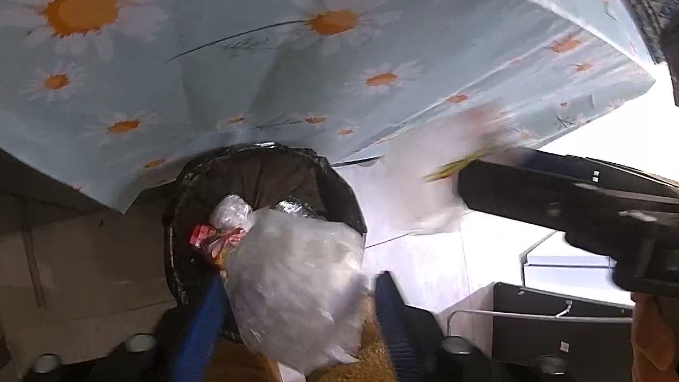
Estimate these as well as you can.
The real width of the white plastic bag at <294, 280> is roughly 4.4 cm.
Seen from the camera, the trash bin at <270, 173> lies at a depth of 46.4 cm.
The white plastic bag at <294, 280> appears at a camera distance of 9.5 cm.
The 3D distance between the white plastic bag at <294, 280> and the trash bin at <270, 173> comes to 37.6 cm.
